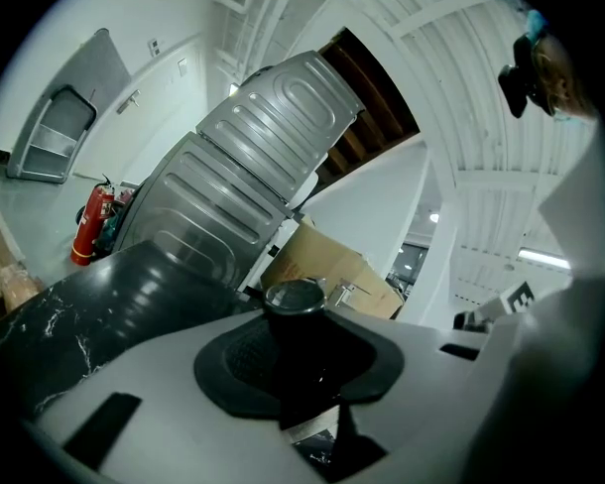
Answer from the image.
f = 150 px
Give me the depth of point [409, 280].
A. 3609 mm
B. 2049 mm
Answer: A
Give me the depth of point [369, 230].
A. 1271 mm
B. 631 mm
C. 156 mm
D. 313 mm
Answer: A
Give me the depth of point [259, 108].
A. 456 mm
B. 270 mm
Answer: A
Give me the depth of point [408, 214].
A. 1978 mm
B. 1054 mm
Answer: B
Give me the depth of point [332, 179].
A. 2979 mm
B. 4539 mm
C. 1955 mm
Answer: C
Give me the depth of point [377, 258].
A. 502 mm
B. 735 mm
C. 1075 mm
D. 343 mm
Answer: C
